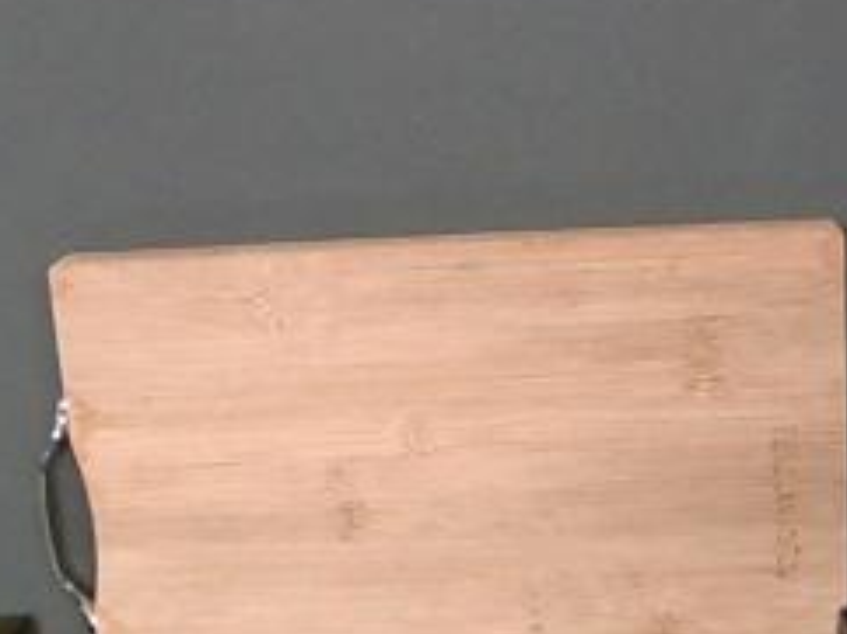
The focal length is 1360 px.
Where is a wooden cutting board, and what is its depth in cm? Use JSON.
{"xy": [446, 502], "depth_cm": 58.1}
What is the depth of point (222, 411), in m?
0.579
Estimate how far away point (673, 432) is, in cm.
57.0
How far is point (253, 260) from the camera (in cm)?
56.6
